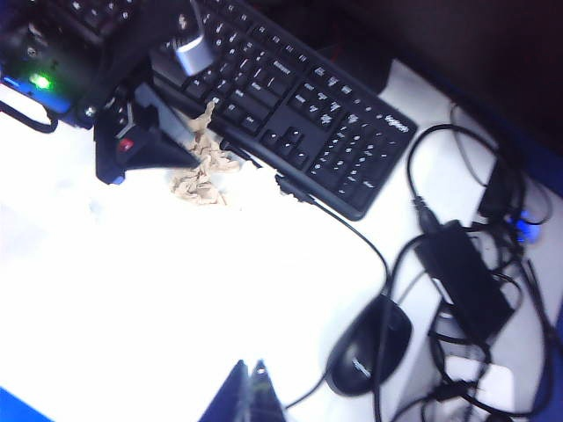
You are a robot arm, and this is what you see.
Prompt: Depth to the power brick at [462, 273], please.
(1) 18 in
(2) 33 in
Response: 1

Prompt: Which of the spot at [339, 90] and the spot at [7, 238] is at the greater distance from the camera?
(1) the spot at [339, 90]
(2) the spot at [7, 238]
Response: 1

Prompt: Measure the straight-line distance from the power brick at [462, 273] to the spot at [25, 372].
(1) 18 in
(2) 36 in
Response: 1

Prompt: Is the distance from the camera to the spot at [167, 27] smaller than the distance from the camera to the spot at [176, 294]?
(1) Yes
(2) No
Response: 1

